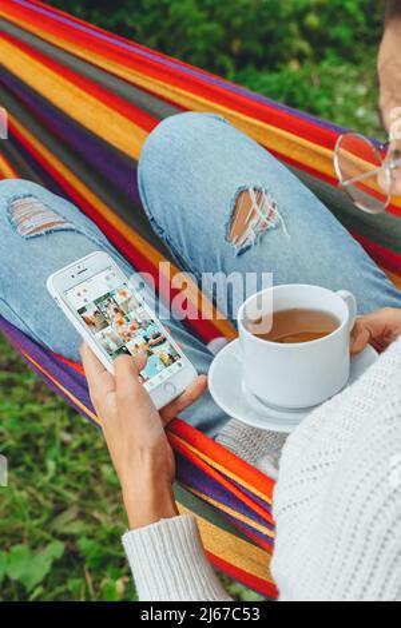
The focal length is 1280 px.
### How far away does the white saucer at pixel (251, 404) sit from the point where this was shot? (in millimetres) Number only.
995

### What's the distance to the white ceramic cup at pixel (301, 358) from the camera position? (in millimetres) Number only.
943

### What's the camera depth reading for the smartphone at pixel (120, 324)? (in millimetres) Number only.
1058

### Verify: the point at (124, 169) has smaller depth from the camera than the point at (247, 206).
No.

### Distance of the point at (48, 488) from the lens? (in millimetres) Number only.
1487

